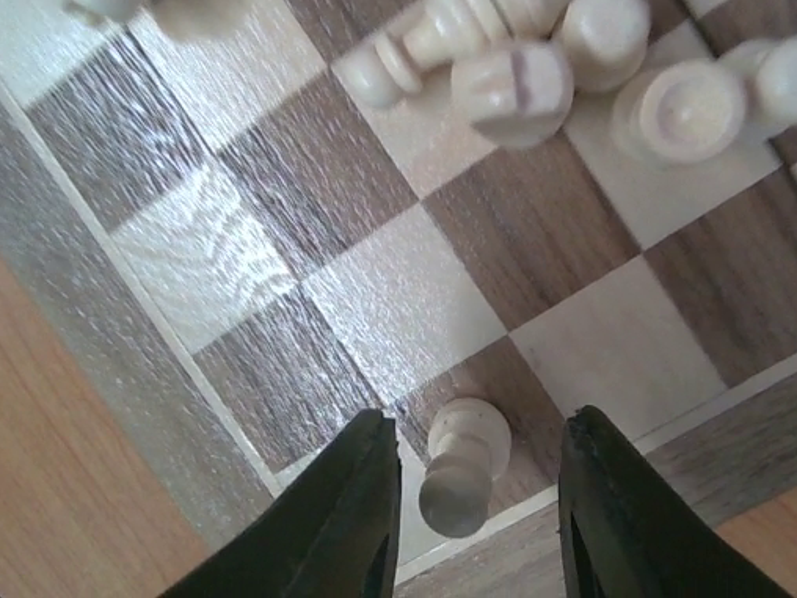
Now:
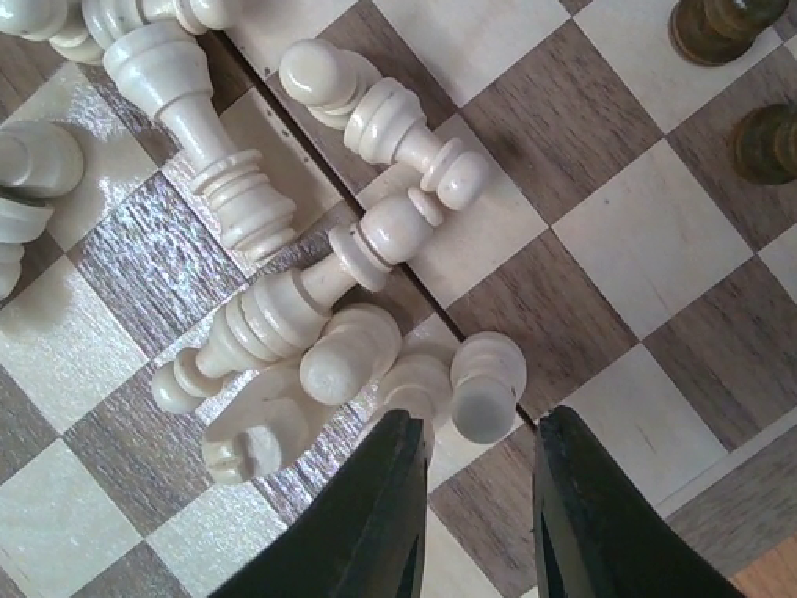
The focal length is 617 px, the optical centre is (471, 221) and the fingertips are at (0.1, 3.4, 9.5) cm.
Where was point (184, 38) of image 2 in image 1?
out of view
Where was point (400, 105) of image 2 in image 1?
out of view
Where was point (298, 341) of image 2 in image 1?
[541, 14]
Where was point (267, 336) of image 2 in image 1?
[507, 2]
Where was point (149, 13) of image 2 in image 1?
out of view
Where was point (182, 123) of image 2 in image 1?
out of view
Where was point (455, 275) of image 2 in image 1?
out of view
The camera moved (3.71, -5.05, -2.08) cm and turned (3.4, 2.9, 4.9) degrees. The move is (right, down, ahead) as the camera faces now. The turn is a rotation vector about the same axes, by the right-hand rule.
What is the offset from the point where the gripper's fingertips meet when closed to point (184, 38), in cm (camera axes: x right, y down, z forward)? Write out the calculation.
Same point in image 1: out of view, so can't triangulate
Depth by eye: about 11.8 cm
Right of the camera = (x - centre x) * depth / focal length = (184 - 471) * 11.8 / 617 = -5.5 cm
Down from the camera = (y - centre y) * depth / focal length = (38 - 221) * 11.8 / 617 = -3.5 cm
Offset = (right, down, depth) - fingertips = (-5.5, -3.5, 11.8) - (0.1, 3.4, 9.5) = (-5.6, -6.9, 2.3) cm
Would closing now pinch that exact spot? no
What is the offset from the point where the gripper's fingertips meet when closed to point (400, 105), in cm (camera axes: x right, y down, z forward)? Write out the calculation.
Same point in image 1: out of view, so can't triangulate
Depth by eye: about 11.4 cm
Right of the camera = (x - centre x) * depth / focal length = (400 - 471) * 11.4 / 617 = -1.3 cm
Down from the camera = (y - centre y) * depth / focal length = (105 - 221) * 11.4 / 617 = -2.1 cm
Offset = (right, down, depth) - fingertips = (-1.3, -2.1, 11.4) - (0.1, 3.4, 9.5) = (-1.4, -5.5, 1.9) cm
Would closing now pinch that exact spot? no
